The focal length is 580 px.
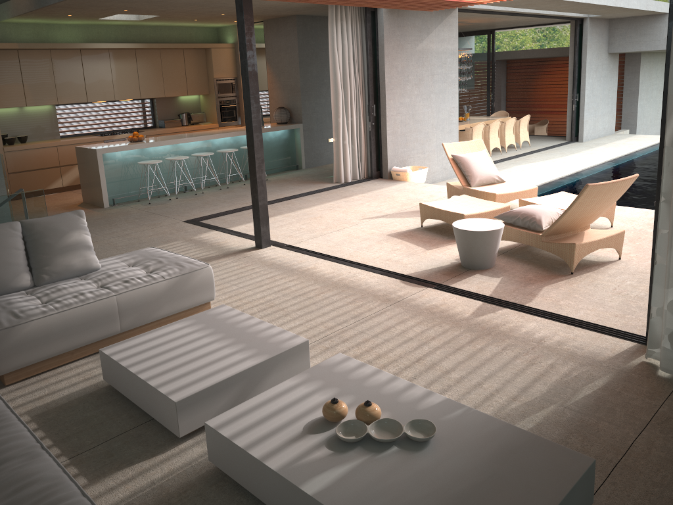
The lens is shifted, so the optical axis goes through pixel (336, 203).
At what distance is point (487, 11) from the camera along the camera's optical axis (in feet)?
39.6

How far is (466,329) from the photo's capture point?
4.11m

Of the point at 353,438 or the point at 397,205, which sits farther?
the point at 397,205

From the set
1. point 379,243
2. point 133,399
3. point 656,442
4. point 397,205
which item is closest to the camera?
point 656,442

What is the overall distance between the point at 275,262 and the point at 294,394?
2968 mm

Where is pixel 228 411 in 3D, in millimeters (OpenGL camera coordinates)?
(-517, -996, -2778)

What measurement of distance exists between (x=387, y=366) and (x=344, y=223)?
374 centimetres

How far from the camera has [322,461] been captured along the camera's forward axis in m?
2.38

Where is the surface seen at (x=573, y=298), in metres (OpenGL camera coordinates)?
(1.87, -0.75, -4.59)

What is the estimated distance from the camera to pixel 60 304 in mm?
3838

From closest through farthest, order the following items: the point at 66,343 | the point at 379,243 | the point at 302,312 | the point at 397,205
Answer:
1. the point at 66,343
2. the point at 302,312
3. the point at 379,243
4. the point at 397,205

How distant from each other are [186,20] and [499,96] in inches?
554

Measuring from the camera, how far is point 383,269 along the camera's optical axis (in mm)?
5439

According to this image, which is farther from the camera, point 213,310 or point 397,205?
point 397,205

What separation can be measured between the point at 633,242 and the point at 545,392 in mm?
3327

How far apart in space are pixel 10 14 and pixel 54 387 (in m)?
7.85

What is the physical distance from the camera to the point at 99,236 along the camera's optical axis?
23.5 feet

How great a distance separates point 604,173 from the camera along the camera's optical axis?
1130 cm

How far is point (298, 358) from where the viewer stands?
3457 mm

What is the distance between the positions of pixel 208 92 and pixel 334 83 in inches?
157

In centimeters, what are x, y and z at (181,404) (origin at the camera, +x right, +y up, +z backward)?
(-78, -100, -291)

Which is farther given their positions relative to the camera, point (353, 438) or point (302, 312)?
point (302, 312)

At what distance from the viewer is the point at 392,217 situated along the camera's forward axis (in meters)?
7.43
